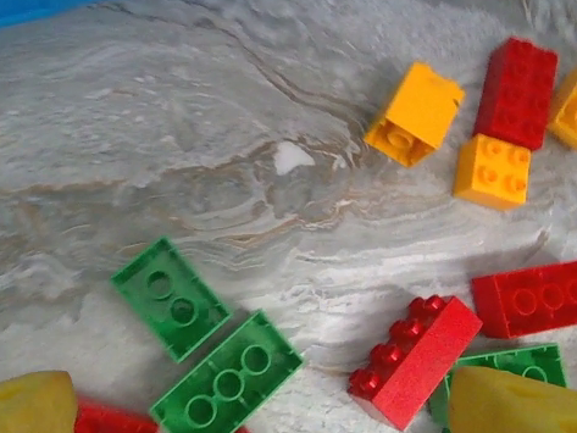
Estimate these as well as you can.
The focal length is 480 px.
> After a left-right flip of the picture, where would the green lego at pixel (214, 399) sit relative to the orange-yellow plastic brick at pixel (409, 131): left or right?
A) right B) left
A
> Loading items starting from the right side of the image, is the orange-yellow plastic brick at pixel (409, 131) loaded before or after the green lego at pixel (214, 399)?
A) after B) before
B
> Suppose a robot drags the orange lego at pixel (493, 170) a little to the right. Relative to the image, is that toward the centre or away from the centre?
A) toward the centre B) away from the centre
B
